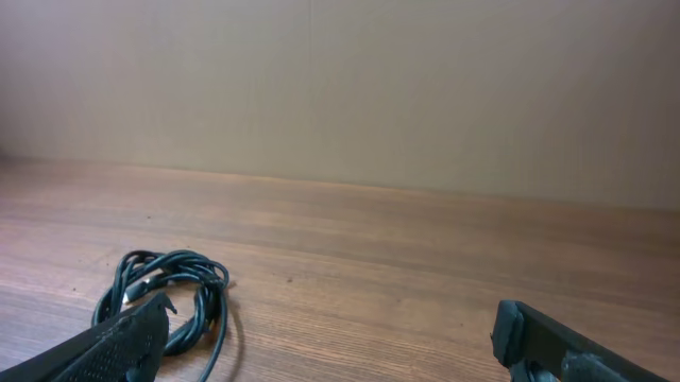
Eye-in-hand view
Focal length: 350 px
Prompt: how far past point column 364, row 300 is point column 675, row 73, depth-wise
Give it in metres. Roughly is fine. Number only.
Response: 0.10

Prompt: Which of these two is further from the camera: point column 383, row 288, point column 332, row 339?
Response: point column 383, row 288

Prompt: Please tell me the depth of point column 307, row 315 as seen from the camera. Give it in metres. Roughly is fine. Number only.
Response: 0.35

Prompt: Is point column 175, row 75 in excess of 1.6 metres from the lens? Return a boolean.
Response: False

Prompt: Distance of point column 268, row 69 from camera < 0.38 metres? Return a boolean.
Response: False

